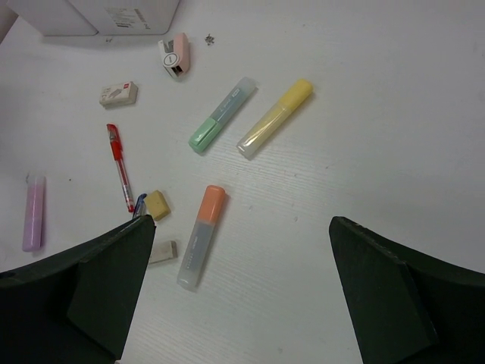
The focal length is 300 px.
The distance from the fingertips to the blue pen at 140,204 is 26.7 centimetres.
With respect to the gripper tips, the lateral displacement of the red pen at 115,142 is 18.0 centimetres to the left.
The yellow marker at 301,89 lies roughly 25.6 centimetres from the fingertips.
